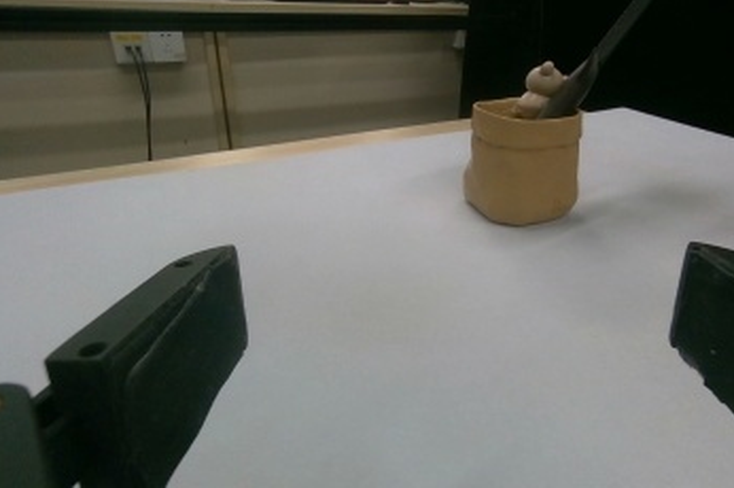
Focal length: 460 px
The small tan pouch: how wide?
approximately 7.3 cm
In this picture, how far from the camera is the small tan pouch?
approximately 30.3 cm
